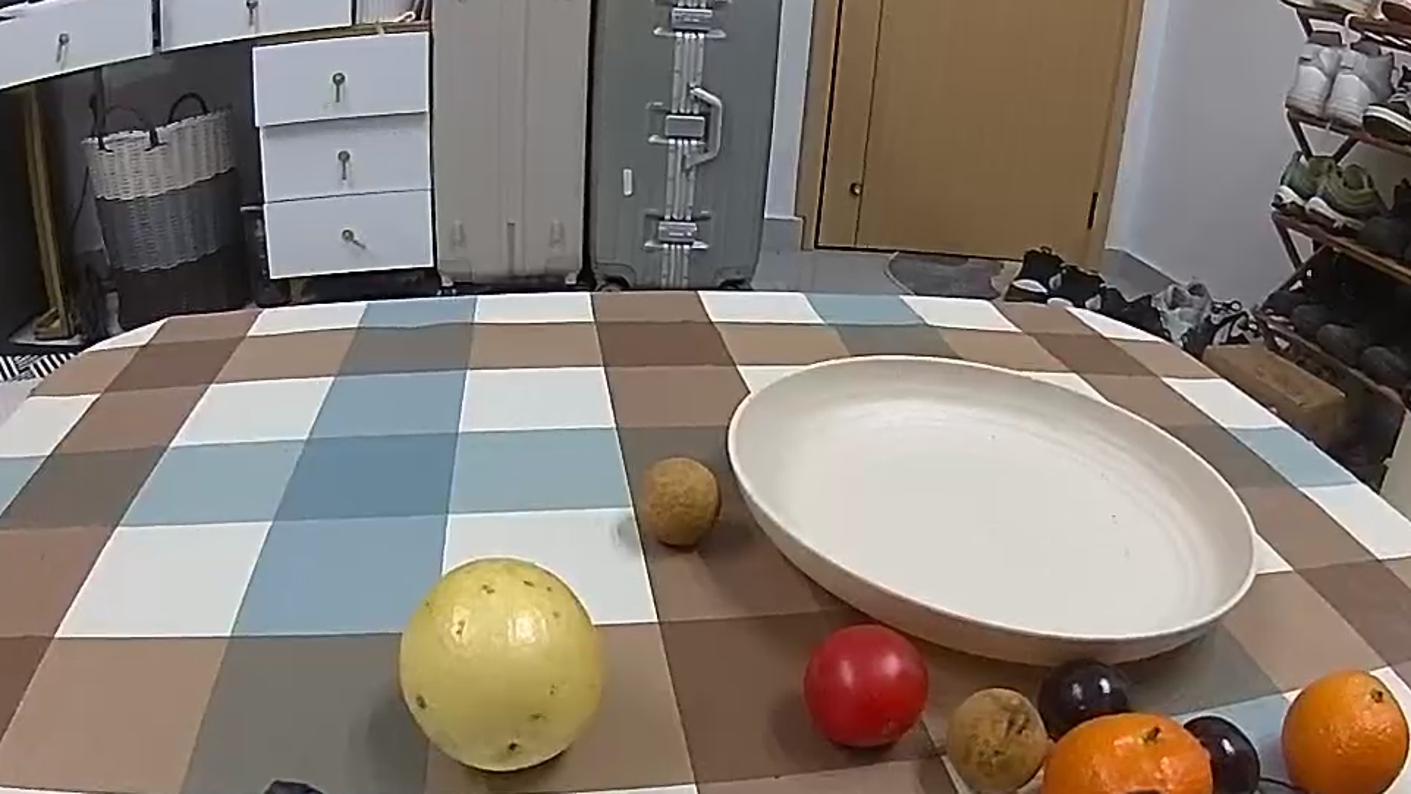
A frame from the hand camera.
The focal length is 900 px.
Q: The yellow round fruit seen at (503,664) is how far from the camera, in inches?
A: 8 inches
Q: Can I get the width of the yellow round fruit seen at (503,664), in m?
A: 0.05 metres
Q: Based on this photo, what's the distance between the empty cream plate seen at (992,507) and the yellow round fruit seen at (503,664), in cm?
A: 22 centimetres
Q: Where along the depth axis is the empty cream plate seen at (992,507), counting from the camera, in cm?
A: 34 centimetres
